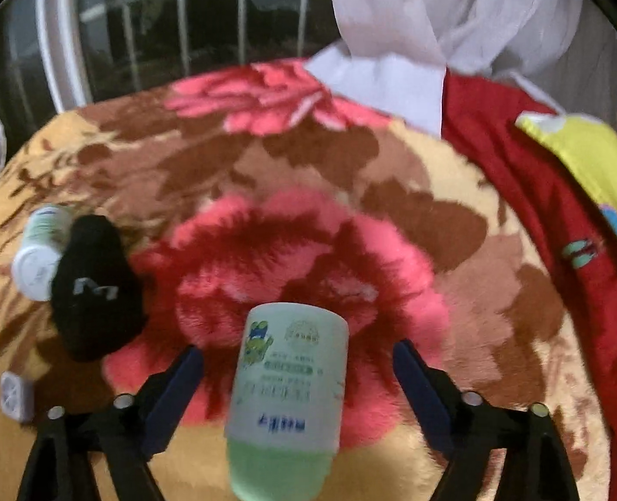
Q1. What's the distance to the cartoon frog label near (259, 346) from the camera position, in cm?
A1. 9.5cm.

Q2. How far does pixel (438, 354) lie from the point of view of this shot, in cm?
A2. 13.5cm.

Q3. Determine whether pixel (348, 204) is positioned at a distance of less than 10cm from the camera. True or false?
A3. False.

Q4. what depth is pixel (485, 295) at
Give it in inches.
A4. 6.3in.

